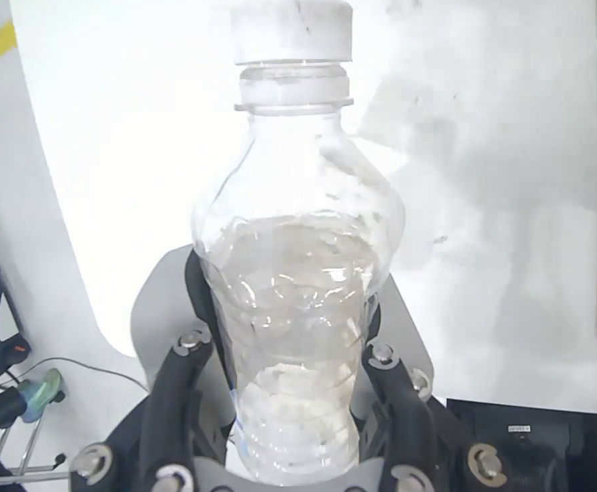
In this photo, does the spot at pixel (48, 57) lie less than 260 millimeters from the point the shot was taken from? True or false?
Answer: false
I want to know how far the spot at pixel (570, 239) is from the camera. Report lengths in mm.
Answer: 226
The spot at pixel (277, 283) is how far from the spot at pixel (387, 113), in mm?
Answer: 207
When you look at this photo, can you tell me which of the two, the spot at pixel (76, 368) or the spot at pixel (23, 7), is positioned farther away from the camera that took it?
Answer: spot at pixel (76, 368)
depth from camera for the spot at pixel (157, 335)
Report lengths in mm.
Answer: 94
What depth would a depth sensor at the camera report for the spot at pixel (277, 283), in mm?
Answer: 88
